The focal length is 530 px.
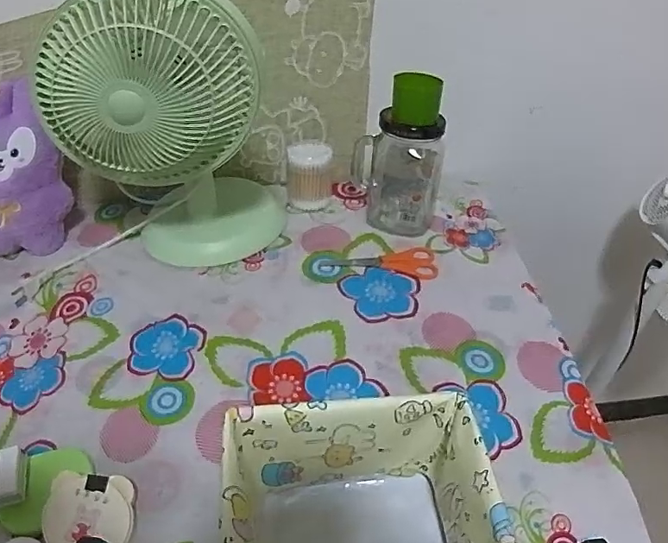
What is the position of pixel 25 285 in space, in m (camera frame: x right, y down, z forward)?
(-0.369, -0.001, 0.564)

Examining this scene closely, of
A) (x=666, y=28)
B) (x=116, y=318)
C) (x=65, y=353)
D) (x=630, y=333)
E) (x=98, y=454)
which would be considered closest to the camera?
(x=98, y=454)

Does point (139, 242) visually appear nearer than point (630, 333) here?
Yes

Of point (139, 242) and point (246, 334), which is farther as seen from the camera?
point (139, 242)

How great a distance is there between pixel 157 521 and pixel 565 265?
2.605ft

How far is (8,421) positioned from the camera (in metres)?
0.413

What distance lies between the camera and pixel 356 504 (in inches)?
13.92

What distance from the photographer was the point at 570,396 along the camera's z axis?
0.448m

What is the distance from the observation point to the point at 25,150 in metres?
0.552

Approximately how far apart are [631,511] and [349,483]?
0.238 meters

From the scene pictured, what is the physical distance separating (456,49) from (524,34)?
9.7 cm

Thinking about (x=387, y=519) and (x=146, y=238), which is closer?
(x=387, y=519)

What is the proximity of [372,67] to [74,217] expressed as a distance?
439 millimetres

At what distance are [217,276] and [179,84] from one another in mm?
229

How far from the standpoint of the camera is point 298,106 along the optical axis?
0.668 metres

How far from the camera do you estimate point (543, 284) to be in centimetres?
91.1

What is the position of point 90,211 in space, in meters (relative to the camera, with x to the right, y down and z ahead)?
(-0.335, -0.097, 0.685)

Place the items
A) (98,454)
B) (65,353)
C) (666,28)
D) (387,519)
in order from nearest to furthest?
(387,519), (98,454), (65,353), (666,28)

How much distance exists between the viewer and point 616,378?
117.3 cm

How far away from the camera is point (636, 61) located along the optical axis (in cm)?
64.8

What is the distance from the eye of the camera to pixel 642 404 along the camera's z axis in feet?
4.162

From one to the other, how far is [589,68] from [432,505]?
2.065 feet

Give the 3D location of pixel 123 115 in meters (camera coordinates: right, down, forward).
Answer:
(-0.176, -0.141, 0.418)
